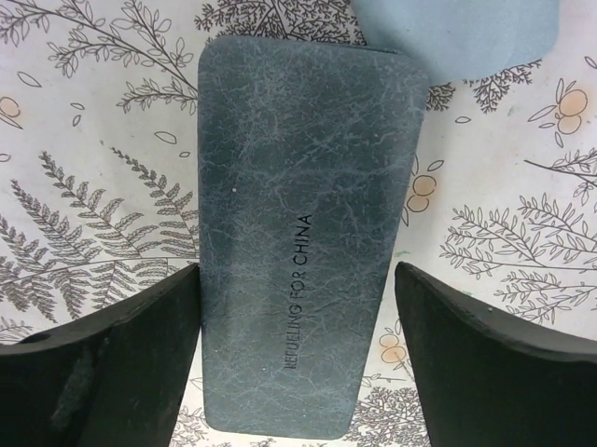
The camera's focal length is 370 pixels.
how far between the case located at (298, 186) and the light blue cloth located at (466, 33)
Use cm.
Looks like 8.1 centimeters.
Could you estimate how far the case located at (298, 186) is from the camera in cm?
Depth: 11.1 centimeters.
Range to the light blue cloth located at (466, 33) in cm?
About 12.5 centimeters.
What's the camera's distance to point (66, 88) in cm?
The camera is 13.3 centimeters from point (66, 88).
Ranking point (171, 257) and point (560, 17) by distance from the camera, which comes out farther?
Point (171, 257) lies farther out.
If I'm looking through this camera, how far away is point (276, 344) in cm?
Approximately 13.7 centimeters.
